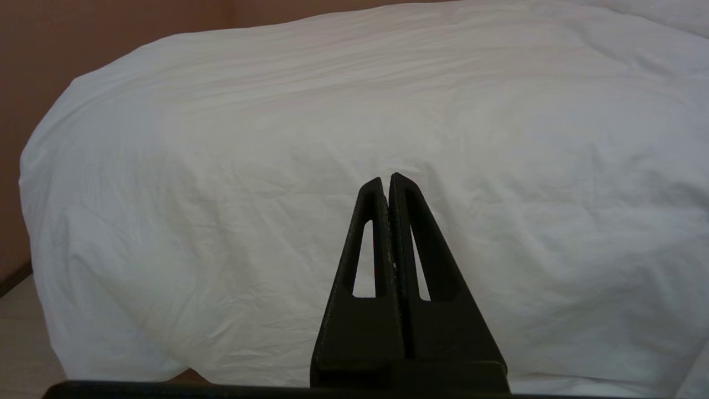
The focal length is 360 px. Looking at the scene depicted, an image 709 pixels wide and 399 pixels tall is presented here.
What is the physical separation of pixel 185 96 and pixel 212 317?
0.365m

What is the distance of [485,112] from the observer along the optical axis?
0.465 m

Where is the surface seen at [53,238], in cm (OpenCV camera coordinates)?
(-46.3, 5.7, 53.1)

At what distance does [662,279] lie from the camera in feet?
1.243

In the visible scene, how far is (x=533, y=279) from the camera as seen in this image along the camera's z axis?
376 millimetres

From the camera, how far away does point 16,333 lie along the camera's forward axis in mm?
1005

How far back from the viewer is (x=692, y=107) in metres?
0.372

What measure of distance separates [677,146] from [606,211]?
9.5cm

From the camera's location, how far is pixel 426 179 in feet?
1.402

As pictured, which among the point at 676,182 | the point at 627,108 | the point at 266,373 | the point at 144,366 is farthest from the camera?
the point at 144,366

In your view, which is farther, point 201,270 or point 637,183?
point 201,270

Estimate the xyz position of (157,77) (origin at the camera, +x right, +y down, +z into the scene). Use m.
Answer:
(-0.380, -0.232, 0.666)

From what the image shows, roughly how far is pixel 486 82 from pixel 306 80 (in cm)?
30.9

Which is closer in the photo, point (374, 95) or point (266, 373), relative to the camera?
point (266, 373)

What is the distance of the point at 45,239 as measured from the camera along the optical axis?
0.541 metres

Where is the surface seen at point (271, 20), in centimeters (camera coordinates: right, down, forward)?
(-66.6, -138.6, 273.0)

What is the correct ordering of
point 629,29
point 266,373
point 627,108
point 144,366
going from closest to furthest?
point 627,108 < point 266,373 < point 144,366 < point 629,29

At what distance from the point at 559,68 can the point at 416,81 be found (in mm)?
206

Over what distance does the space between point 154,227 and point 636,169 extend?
583 millimetres

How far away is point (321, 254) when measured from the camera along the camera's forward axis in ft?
1.434

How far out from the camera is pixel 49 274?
0.534 m

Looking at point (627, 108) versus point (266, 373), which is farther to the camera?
point (266, 373)

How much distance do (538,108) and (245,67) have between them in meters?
0.553
